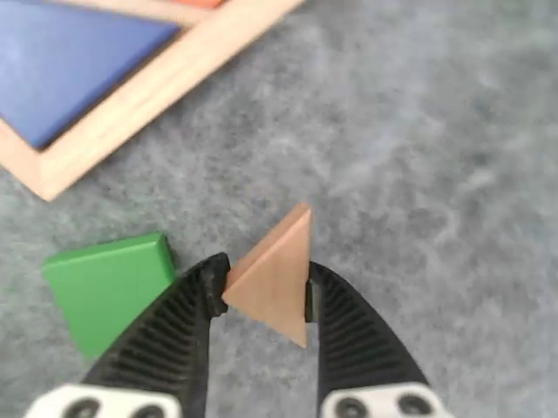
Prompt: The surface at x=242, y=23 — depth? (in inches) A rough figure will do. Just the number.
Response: 4

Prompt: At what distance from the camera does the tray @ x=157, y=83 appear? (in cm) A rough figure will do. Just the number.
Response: 10

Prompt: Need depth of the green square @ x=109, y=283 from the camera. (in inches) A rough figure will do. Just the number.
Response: 5

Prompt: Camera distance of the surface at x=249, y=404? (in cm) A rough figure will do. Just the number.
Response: 16

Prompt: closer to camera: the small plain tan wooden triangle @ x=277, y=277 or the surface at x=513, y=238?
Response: small plain tan wooden triangle @ x=277, y=277

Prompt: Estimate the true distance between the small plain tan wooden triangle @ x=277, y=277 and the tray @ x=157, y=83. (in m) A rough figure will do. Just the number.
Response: 0.06

